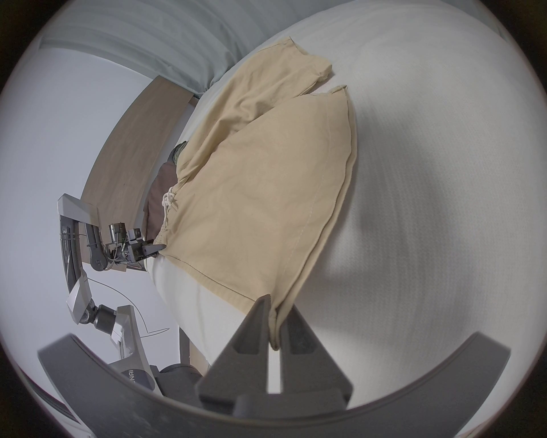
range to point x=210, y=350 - 16.2 centimetres.
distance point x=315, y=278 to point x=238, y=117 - 24.6 centimetres.
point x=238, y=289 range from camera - 13.8 centimetres.
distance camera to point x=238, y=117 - 20.4 centimetres.
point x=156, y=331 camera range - 72.8 centimetres.
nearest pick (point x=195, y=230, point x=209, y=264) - Point x=209, y=264.
